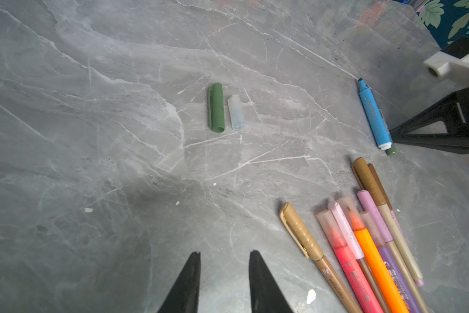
How should the gripper move laterally to line up with the translucent cap at (236, 111): to the right or to the left?
A) right B) left
Answer: A) right
Is the green cap at (216, 108) outside the sphere of radius 0.2 m centered on the gripper fingertips?
A) Yes B) No
Answer: B) No
